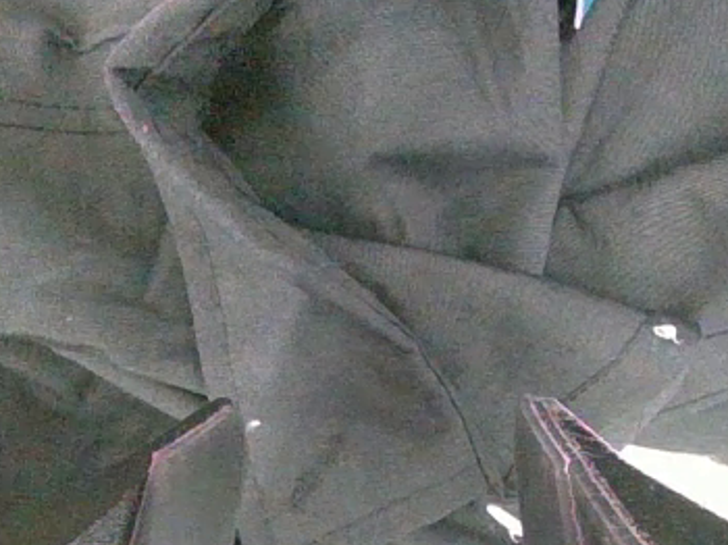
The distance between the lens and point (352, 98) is 17 cm.
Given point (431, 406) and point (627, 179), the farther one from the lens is point (627, 179).
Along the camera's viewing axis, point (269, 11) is 17 cm out.
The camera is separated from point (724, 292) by 19 cm.
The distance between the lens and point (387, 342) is 16 cm.
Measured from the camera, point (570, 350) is 18 cm away.
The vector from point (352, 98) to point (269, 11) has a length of 2 cm.
